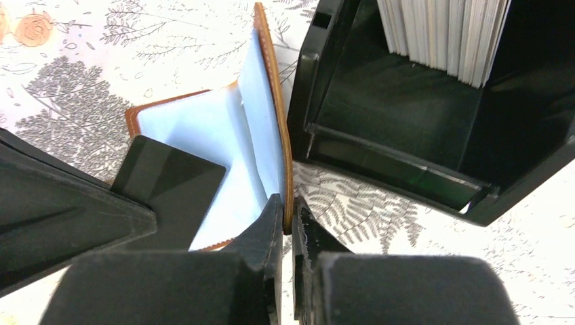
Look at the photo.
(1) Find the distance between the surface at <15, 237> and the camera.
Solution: 12.2 centimetres
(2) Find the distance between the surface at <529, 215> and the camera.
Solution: 18.5 centimetres
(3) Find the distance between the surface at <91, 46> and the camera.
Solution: 21.7 centimetres
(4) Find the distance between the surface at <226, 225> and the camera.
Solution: 18.3 centimetres
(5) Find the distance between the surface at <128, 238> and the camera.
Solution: 14.9 centimetres
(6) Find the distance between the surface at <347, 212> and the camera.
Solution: 19.3 centimetres
